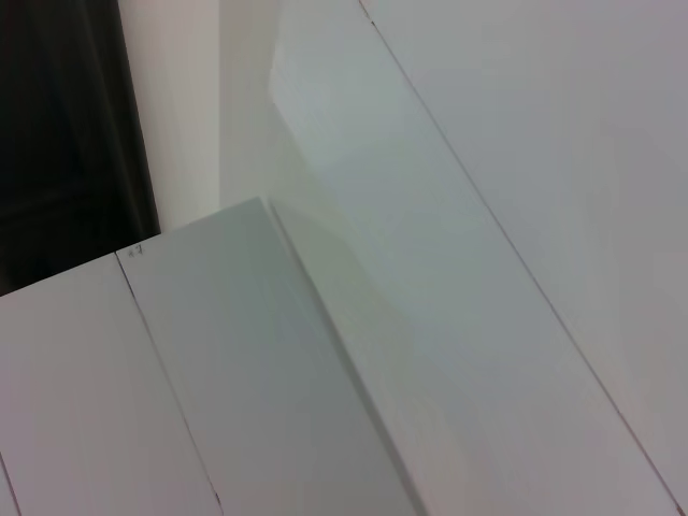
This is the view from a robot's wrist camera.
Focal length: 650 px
Q1. In three-dimensional space, how far apart are the spot at pixel x=59, y=466 and the spot at pixel x=662, y=284?
A) 1.32 meters B) 2.71 meters
A1. A

Q2. What's the distance from my viewpoint to the spot at pixel x=59, y=466?
A) 2.06 meters B) 1.42 meters
A2. B

Q3. The spot at pixel x=87, y=320 and the spot at pixel x=662, y=284: which of them is farther from the lens?
A) the spot at pixel x=662, y=284 B) the spot at pixel x=87, y=320
A3. B

Q4. Camera-wise, the spot at pixel x=391, y=472 or the spot at pixel x=160, y=49, which is closer?
A) the spot at pixel x=391, y=472 B) the spot at pixel x=160, y=49
A4. A

Q5. Given 3 meters, is the spot at pixel x=40, y=459 nearer the camera than that?
A) No B) Yes
A5. B

Q6. How far does the spot at pixel x=84, y=300 lie from the point of view of this shot?
A) 0.75 meters B) 3.20 meters C) 1.55 meters
A6. C

